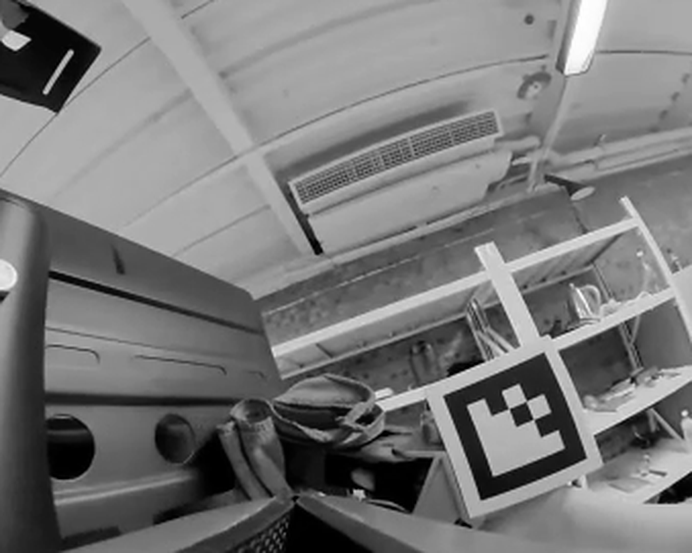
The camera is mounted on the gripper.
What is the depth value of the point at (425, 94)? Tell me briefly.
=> 175 cm, roughly.
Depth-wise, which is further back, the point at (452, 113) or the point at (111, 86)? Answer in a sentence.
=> It would be the point at (452, 113).
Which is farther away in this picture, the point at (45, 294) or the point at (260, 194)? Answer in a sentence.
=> The point at (260, 194) is further away.
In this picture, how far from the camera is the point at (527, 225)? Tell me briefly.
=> Somewhere near 232 cm.
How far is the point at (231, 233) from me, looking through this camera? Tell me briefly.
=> 215 cm.
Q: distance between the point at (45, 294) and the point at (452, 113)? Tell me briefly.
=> About 224 cm.
